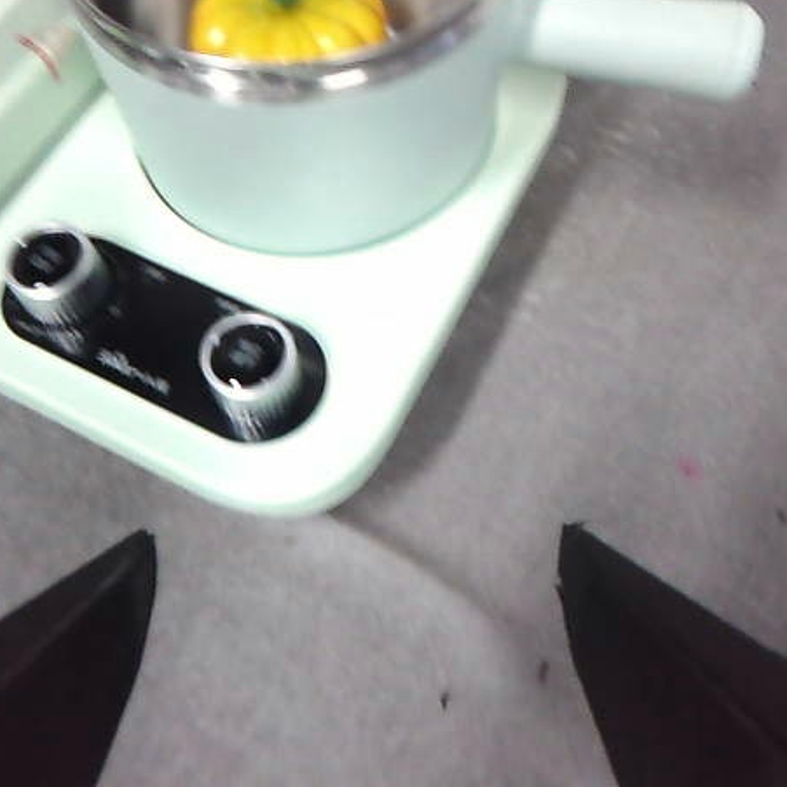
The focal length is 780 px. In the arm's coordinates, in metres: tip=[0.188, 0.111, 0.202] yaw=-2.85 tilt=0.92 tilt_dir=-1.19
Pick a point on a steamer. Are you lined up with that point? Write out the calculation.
Steamer: at (306, 161)
Where the gripper would land if lowered vertically: (408, 718)
Error right in the picture ~ -0.025 m
Error up in the picture ~ 0.154 m
Picture right, in the arm's axes = (cos(yaw), sin(yaw)) = (cos(-2.85), sin(-2.85)) = (-0.958, -0.287)
Picture up, in the arm's axes = (-sin(yaw), cos(yaw)) = (0.287, -0.958)
Move = error right * picture right + error up * picture up = -0.025 * (-0.958, -0.287) + 0.154 * (0.287, -0.958) = (0.068, -0.140) m
Goal = tip + move = (0.188, 0.111) + (0.068, -0.140) = (0.256, -0.029) m
Length of the move = sqrt(0.068**2 + (-0.140)**2) = 0.156 m
Lined up (within 0.02 m)? 0.156 >= 0.02, so no
